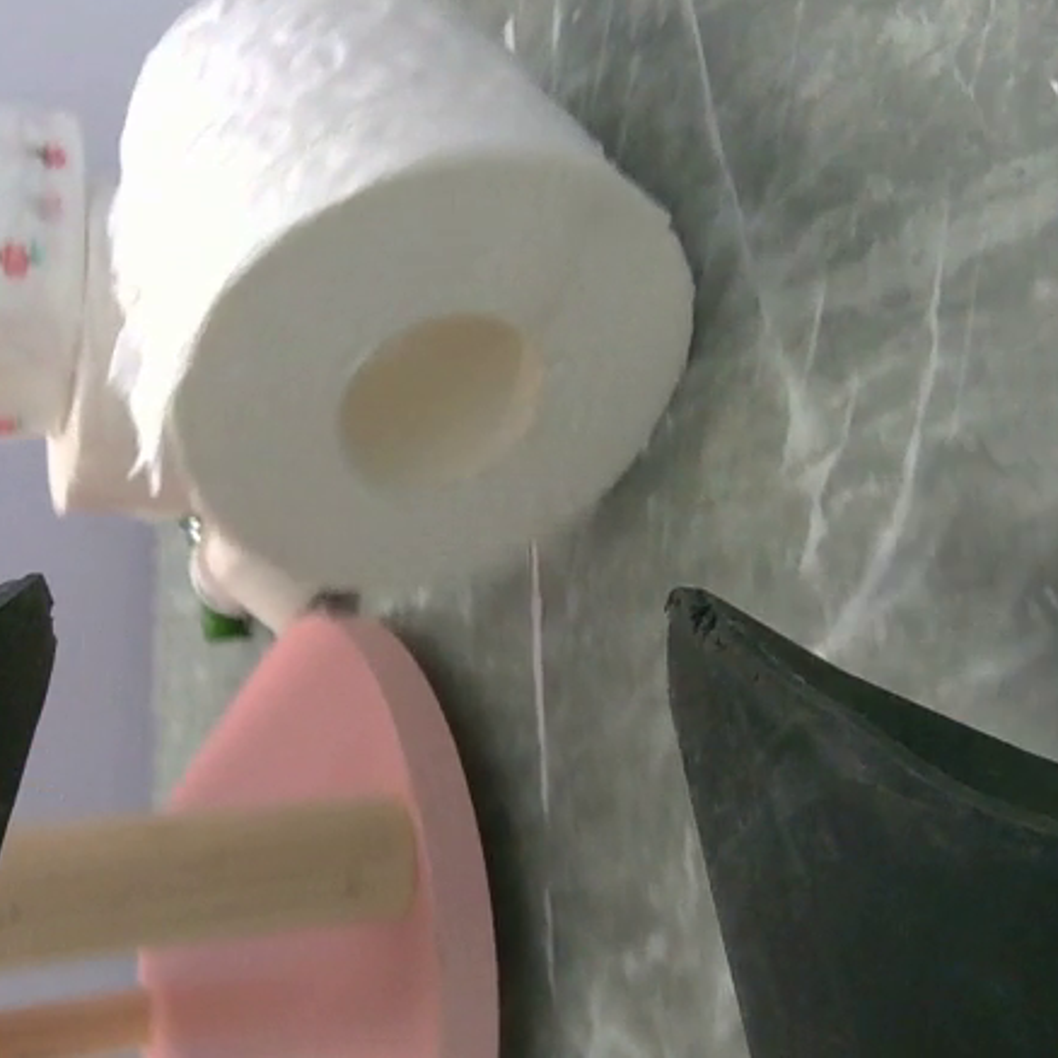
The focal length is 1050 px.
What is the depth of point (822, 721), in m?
0.094
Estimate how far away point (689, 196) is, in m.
0.213
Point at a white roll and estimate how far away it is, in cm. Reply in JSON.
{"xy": [407, 286], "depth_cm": 17.8}
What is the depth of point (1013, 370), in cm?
14.5
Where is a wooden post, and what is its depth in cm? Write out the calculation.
Pixel: (107, 887)
Opposite edges: (182, 812), (199, 941)
Apparent size = √((199 - 182)² + (941 - 812)²) = 130 px
Real size ≈ 2.8 cm
Distance from the camera = focal length × real size / apparent size = 1050 × 2.8 / 130 = 22.6 cm
